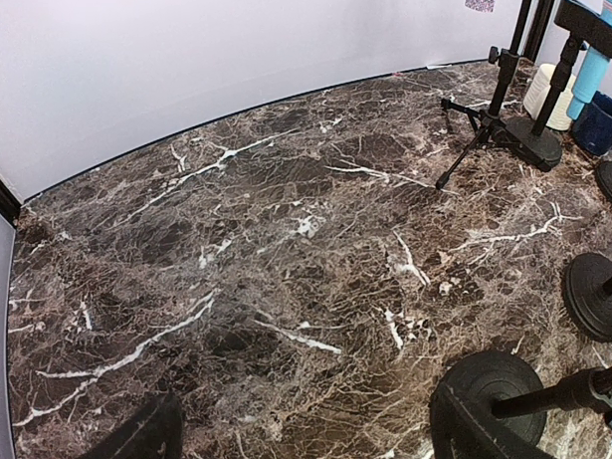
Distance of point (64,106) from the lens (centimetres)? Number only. 38.5
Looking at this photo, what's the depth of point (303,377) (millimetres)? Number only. 276
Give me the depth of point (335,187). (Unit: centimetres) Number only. 40.4
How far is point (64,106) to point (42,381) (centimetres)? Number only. 37.0
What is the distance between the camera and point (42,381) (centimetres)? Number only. 26.4
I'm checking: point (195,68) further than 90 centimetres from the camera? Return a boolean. False
